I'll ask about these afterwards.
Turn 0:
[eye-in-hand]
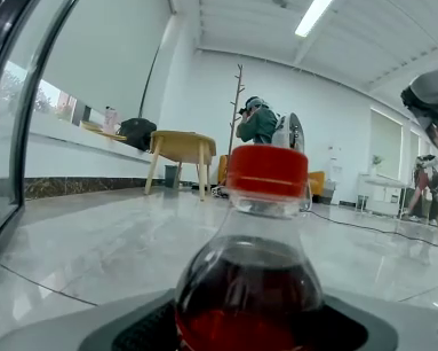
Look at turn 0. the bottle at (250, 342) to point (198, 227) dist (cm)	48.4
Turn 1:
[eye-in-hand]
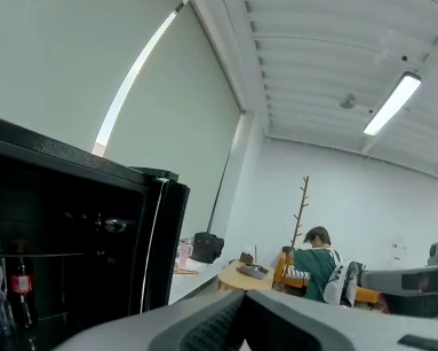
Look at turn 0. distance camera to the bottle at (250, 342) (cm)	5.0
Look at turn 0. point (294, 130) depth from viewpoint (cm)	145.6
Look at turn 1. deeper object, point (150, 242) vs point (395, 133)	point (395, 133)
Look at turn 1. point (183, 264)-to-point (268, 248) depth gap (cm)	138.8
